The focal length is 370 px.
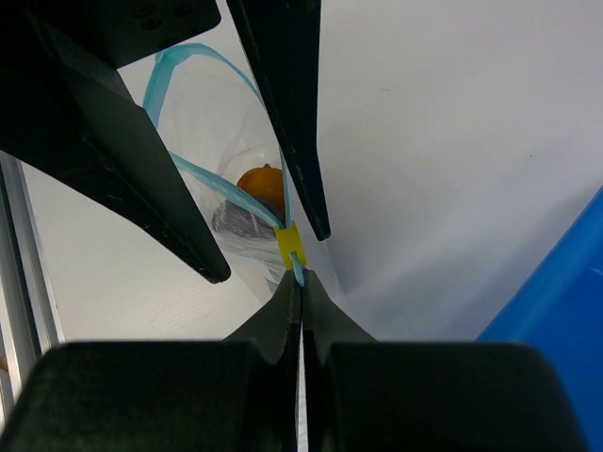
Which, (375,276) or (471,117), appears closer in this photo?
(375,276)

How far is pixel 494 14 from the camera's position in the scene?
418 millimetres

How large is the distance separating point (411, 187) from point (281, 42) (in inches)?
11.66

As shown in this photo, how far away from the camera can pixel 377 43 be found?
42.0 cm

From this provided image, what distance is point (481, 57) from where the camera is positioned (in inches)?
15.69

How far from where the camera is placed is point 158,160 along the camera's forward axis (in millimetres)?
113

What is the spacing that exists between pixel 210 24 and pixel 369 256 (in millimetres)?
248

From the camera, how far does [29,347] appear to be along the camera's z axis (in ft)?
1.108

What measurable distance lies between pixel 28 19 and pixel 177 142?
33.8 centimetres

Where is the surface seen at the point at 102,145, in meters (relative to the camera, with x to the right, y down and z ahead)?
(-0.045, -0.019, 0.081)

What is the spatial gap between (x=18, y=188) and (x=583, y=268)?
1.670 feet

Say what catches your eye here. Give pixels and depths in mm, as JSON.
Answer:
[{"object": "slider", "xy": [290, 245], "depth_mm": 125}]

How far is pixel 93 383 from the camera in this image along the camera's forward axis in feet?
0.104

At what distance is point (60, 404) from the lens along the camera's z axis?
0.100 ft

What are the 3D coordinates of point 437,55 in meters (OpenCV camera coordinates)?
(0.147, -0.194, 0.406)

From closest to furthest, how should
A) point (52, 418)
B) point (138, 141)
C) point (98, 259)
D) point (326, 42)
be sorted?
1. point (52, 418)
2. point (138, 141)
3. point (98, 259)
4. point (326, 42)

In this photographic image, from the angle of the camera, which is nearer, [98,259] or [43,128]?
[43,128]

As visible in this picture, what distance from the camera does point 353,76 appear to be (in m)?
0.406
